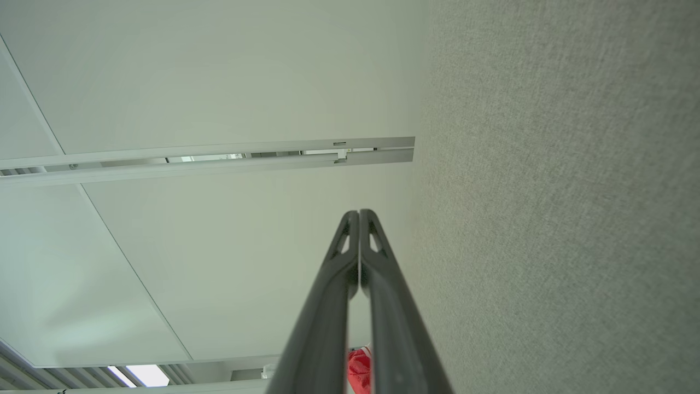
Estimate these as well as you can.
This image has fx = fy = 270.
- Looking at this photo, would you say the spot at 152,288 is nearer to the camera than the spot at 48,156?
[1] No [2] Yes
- 1
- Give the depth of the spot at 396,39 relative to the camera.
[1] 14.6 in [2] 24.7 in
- 2
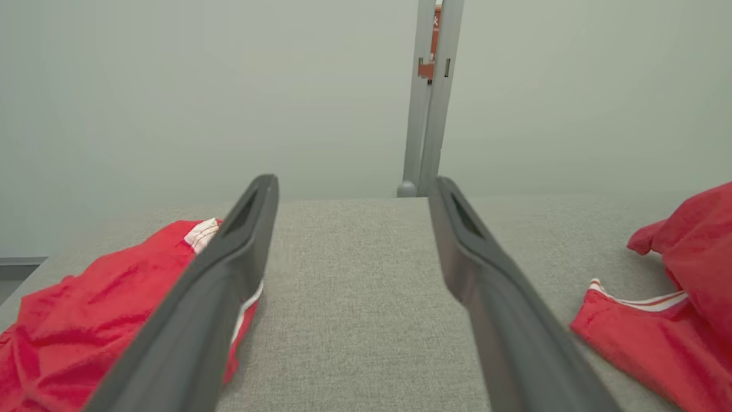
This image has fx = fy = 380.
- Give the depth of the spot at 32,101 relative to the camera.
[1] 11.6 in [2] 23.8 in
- 2
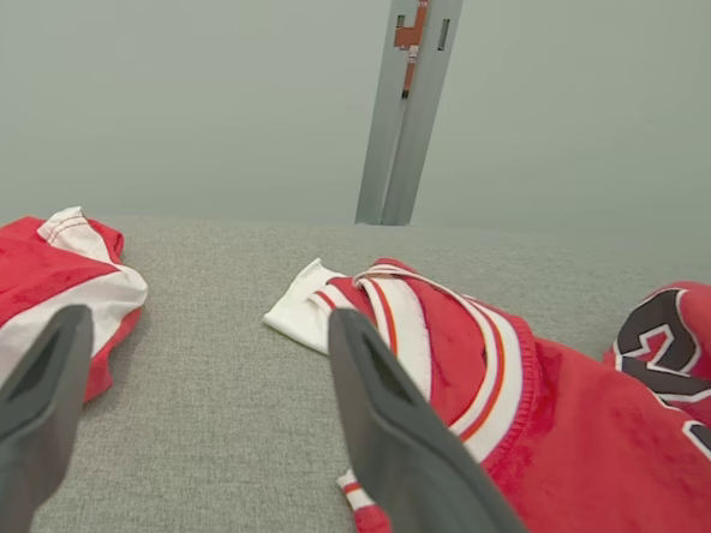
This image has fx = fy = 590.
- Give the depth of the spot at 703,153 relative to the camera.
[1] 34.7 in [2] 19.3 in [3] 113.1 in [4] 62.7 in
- 1
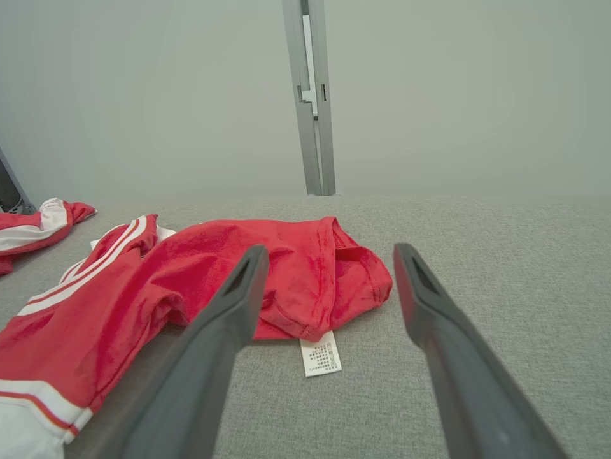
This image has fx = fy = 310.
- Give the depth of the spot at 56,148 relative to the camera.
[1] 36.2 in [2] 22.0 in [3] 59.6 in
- 1
